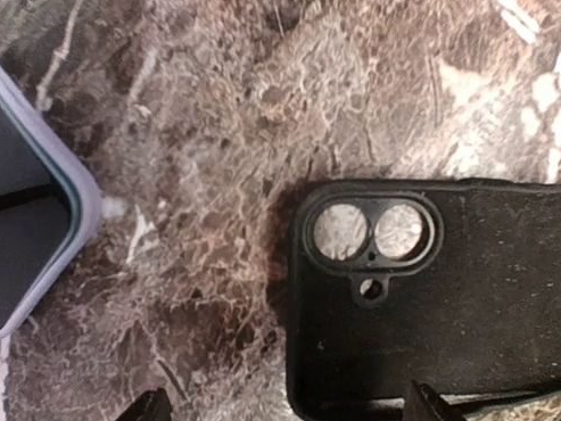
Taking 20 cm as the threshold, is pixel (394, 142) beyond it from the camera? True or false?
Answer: false
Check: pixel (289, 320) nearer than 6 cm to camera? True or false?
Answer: false
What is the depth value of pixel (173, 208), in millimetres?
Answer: It's 112 mm away.
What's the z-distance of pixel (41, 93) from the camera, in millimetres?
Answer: Maybe 108 mm.
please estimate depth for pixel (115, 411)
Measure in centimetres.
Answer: It's roughly 12.1 cm from the lens.
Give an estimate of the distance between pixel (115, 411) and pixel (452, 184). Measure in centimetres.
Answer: 13.8 cm
